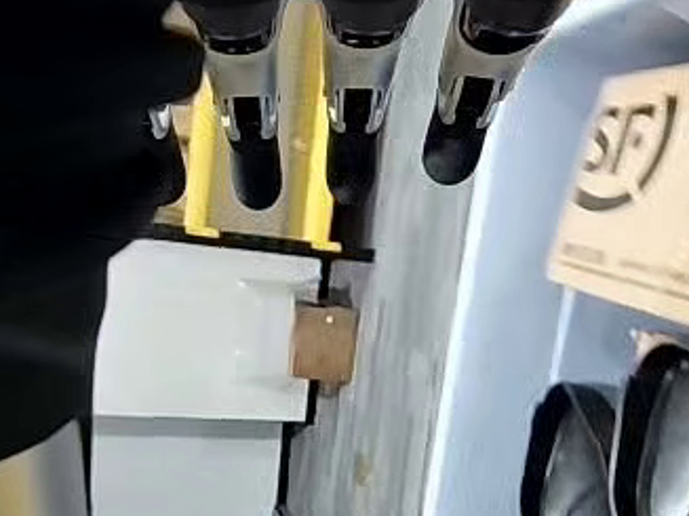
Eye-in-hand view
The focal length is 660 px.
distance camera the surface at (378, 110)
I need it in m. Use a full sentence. Seen from the camera, the surface at (378, 110) lies at a depth of 0.164 m.
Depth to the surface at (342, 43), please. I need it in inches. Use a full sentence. The estimated depth of the surface at (342, 43) from the camera is 5.5 in.
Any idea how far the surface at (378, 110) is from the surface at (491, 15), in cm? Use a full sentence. Between the surface at (378, 110) and the surface at (491, 15), the distance is 4.9 cm.
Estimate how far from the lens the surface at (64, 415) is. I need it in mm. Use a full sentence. The surface at (64, 415) is at a depth of 65 mm.
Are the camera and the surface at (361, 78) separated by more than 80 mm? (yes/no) Yes
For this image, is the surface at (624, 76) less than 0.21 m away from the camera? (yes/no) No
